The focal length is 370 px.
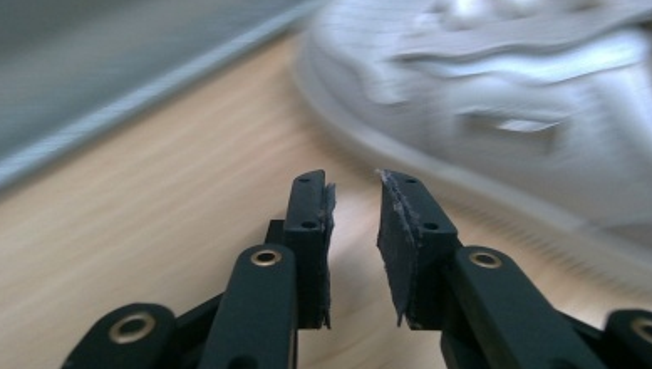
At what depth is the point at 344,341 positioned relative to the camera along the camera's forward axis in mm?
108

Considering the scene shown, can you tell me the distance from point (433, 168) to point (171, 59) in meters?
0.131

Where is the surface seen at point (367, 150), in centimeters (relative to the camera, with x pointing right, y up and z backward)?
(1.4, 1.2, -12.7)

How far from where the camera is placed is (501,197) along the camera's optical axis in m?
0.110

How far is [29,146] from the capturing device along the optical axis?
5.48 inches

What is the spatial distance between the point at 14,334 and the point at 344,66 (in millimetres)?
131

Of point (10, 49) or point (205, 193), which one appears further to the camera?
point (10, 49)

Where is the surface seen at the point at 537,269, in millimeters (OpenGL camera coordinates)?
(61, -25, -107)

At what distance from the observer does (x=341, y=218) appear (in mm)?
129

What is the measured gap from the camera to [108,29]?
18.1cm

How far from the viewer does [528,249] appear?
0.112 m

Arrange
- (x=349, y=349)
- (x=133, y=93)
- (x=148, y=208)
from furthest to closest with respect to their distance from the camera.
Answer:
(x=133, y=93) → (x=148, y=208) → (x=349, y=349)

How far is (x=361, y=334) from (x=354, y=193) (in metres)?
0.047

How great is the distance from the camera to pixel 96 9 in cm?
18.9

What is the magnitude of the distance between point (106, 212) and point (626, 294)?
165 mm

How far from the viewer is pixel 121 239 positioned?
124 millimetres

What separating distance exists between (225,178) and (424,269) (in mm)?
87

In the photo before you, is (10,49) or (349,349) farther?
(10,49)

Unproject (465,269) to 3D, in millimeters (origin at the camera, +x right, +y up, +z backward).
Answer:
(26, -16, -68)

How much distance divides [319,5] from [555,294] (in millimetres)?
166

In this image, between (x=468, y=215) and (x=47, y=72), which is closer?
(x=468, y=215)

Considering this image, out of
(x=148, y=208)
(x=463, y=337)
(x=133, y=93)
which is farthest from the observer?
(x=133, y=93)

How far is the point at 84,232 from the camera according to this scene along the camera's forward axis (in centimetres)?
12.5
